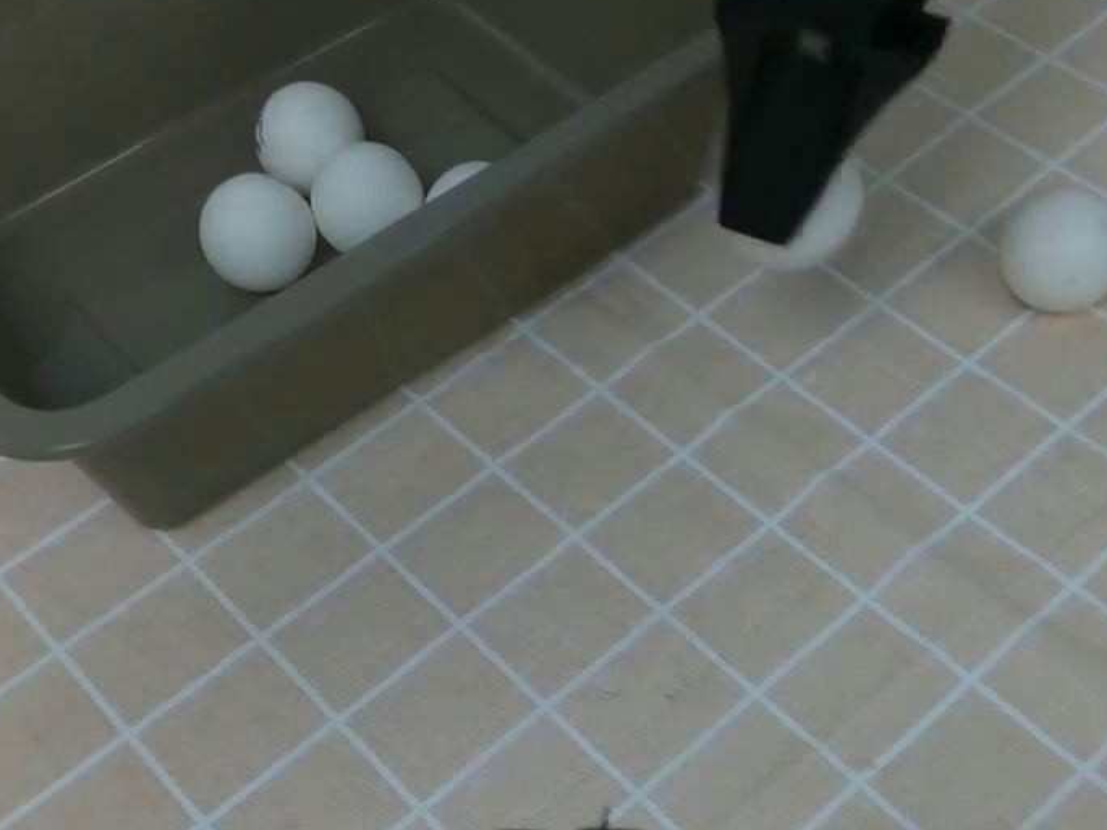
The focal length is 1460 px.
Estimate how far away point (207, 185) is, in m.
0.56
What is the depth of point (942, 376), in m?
0.49
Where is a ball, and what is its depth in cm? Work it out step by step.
Position in the image: (1067, 230)
Opposite edges: (1064, 186), (1064, 311)
Span in pixels = 311 - 186 = 125 px
True span ~ 4.1 cm
Depth = focal length * true span / span in pixels = 1460 * 4.1 / 125 = 47.9 cm
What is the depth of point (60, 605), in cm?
45.8
